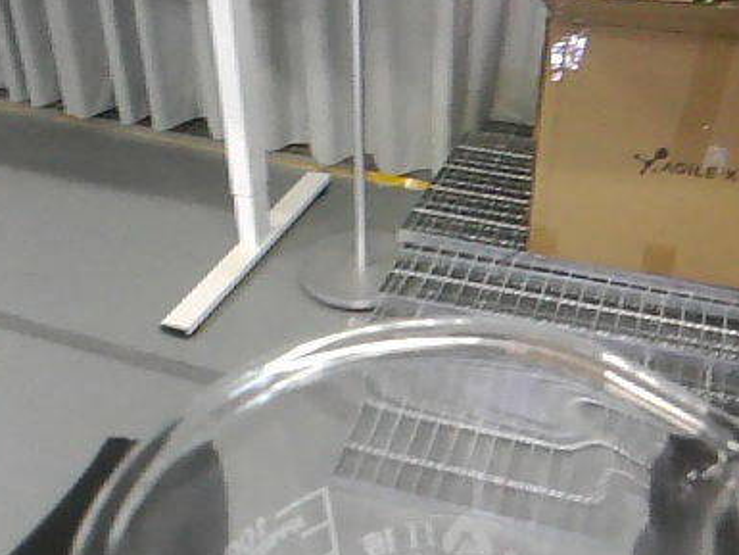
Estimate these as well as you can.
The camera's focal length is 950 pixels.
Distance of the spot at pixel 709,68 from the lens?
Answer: About 141 cm
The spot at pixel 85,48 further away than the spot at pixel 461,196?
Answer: Yep
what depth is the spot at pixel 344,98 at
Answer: About 232 cm
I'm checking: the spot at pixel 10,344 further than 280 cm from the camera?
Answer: Nope
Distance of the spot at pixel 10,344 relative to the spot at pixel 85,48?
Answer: About 98 cm
